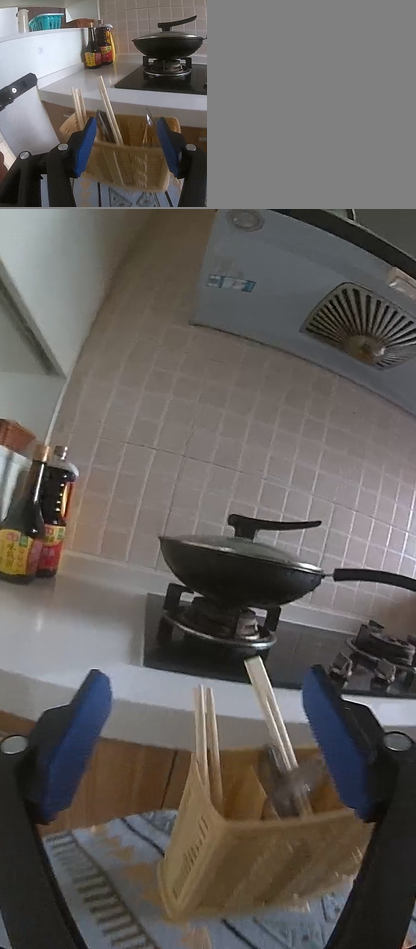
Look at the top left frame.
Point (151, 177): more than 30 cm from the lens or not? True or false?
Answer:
false
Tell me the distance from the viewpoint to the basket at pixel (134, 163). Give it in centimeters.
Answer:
18 cm
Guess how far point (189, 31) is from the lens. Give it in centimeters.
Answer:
60 cm
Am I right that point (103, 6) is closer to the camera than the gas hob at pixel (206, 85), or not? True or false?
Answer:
false
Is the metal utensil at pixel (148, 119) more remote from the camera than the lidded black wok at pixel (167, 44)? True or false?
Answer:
false
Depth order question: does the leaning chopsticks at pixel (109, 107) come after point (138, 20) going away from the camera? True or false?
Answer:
false
